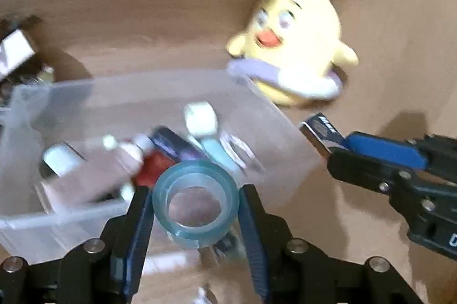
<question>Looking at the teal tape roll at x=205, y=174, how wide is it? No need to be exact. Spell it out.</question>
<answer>four centimetres</answer>
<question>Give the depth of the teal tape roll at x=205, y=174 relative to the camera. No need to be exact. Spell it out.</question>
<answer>thirteen centimetres</answer>
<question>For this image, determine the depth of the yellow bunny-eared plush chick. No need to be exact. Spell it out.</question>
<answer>thirty-four centimetres</answer>
